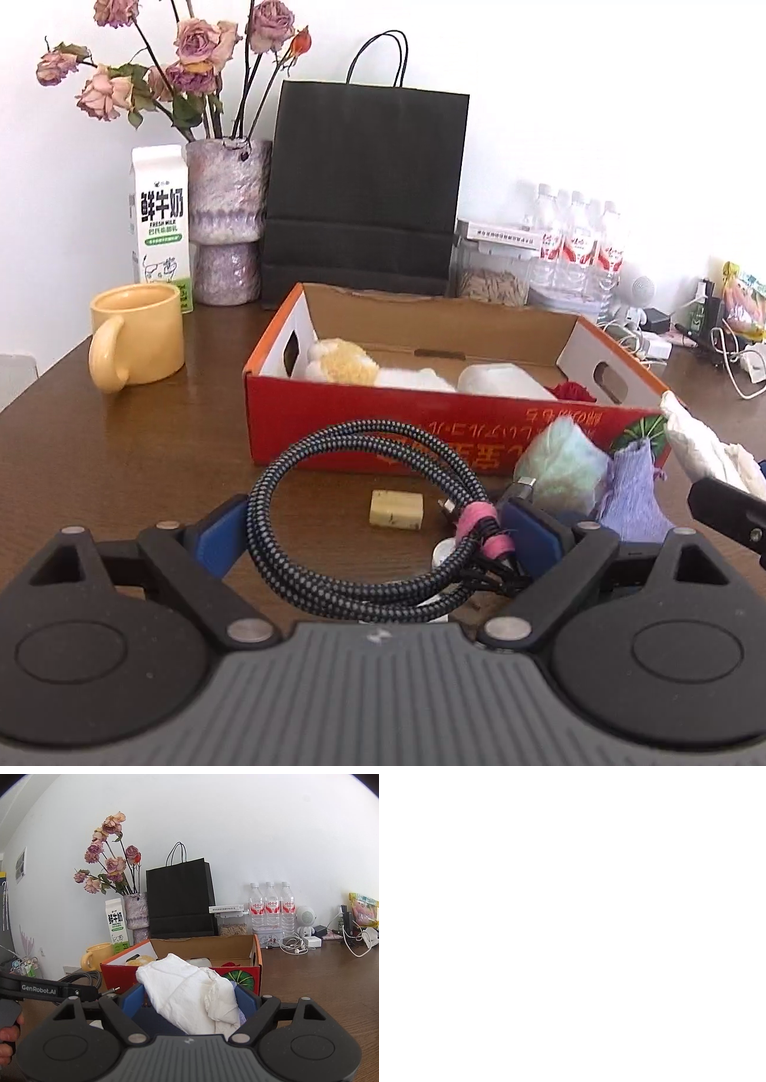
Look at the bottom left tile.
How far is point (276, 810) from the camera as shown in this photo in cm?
51.3

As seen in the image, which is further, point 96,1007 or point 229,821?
point 229,821

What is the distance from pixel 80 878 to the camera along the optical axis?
0.65 metres

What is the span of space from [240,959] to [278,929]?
0.628 feet

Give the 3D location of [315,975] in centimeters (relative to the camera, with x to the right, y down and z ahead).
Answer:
(28.1, 6.7, 31.8)

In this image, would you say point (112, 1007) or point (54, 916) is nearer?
point (112, 1007)

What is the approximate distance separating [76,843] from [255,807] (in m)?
1.05

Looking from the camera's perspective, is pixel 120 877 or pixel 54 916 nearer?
pixel 120 877

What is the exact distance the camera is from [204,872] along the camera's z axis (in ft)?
1.86

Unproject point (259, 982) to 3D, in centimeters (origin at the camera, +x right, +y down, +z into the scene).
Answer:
(10.9, 6.0, 25.7)

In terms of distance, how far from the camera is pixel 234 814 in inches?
22.55

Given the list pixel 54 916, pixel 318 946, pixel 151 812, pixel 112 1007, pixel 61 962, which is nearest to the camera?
pixel 112 1007

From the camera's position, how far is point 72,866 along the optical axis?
88.1cm

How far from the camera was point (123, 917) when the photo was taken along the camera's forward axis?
67.9 cm

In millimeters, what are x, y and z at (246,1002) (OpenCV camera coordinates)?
(36, 37, 105)

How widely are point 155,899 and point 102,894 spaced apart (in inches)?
15.96

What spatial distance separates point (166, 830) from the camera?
2.202ft

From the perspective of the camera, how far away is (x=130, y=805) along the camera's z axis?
0.68 metres

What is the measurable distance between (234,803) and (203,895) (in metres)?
0.46

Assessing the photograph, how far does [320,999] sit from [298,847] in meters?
0.61

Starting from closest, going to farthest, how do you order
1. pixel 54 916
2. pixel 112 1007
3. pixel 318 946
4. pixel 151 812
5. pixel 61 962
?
1. pixel 112 1007
2. pixel 318 946
3. pixel 151 812
4. pixel 54 916
5. pixel 61 962

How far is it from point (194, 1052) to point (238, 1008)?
0.08 meters

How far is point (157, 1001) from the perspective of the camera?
12.4 centimetres
